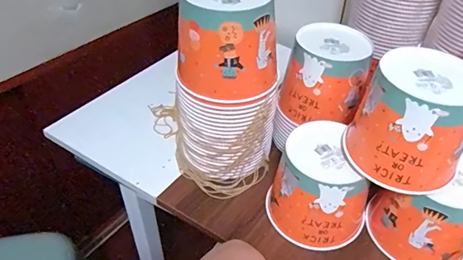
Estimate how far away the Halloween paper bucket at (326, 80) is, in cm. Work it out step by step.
Opposite edges: (326, 22), (326, 119)
Real span ≈ 16.6 cm
Span in the image = 119 − 22 = 97 px
Focal length ≈ 380 px
Distance from the camera = focal length × real span / span in the image = 380 × 16.6 / 97 = 65.0 cm
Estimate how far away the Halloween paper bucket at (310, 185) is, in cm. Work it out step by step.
Opposite edges: (317, 120), (317, 251)
Real span ≈ 19.7 cm
Span in the image = 251 − 120 = 131 px
Distance from the camera = focal length × real span / span in the image = 380 × 19.7 / 131 = 57.1 cm
